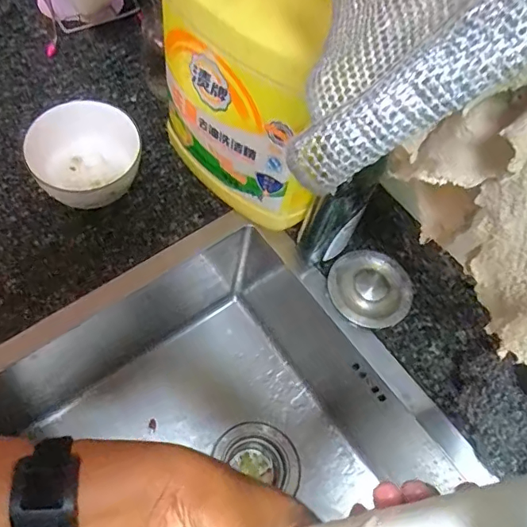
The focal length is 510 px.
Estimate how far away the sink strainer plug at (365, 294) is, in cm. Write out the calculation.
Edges: (327, 288), (413, 288)
Real size: about 8.8 cm
Size in pixels = 413 - 327 = 86 px
Distance = focal length * real size / size in pixels = 510 * 8.8 / 86 = 52.2 cm
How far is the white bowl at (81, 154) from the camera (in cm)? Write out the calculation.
Edges: (23, 154), (141, 154)
Real size: about 12.7 cm
Size in pixels = 141 - 23 = 118 px
Distance = focal length * real size / size in pixels = 510 * 12.7 / 118 = 54.9 cm
